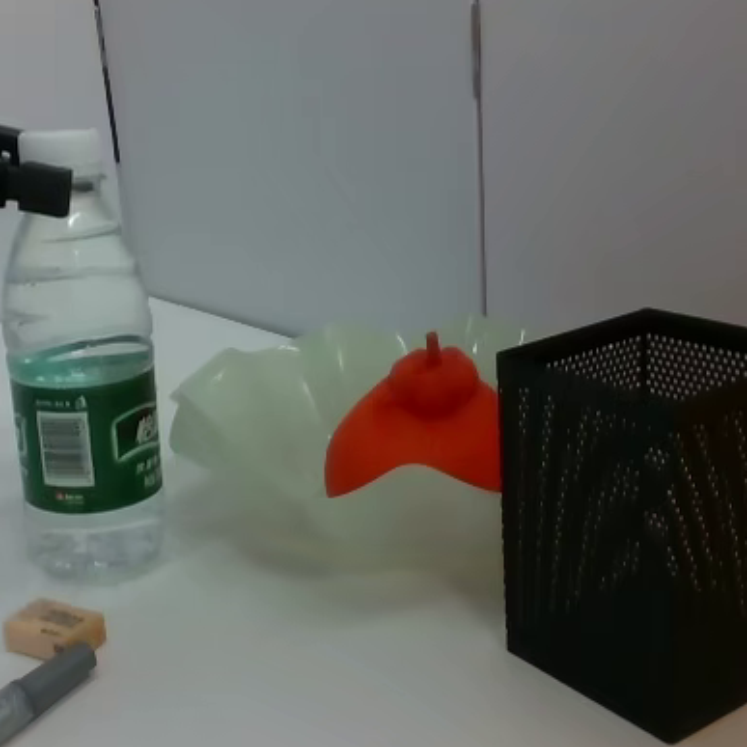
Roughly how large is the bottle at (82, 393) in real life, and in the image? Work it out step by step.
Actual size ≈ 18.3 cm
Endpoints: (65, 131), (94, 578)
Size in the image = √((94 - 65)² + (578 - 131)²) = 448 px
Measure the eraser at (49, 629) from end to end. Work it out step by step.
Actual size ≈ 3.8 cm
Endpoints: (4, 629), (105, 629)
Size in the image = 105 - 4 = 101 px
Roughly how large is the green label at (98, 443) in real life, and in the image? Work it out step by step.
Actual size ≈ 5.8 cm
Endpoints: (19, 450), (159, 438)
Size in the image = √((159 - 19)² + (450 - 438)²) = 141 px
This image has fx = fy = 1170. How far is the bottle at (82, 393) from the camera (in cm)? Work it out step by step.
Distance = focal length · actual size / size in the image = 1170 · 18.3 / 448 = 47.8 cm
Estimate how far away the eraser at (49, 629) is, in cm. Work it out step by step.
Distance = focal length · actual size / size in the image = 1170 · 3.8 / 101 = 44.0 cm
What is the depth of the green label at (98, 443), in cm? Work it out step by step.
Distance = focal length · actual size / size in the image = 1170 · 5.8 / 141 = 48.1 cm
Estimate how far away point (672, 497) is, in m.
0.329
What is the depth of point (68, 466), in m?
0.471
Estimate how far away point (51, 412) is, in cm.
46.6
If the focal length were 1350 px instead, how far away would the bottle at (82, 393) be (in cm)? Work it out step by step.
Distance = focal length · actual size / size in the image = 1350 · 18.3 / 448 = 55.1 cm
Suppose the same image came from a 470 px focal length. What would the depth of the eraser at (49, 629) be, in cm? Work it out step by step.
Distance = focal length · actual size / size in the image = 470 · 3.8 / 101 = 17.7 cm
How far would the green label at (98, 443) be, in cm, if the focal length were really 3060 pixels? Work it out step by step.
Distance = focal length · actual size / size in the image = 3060 · 5.8 / 141 = 125.9 cm
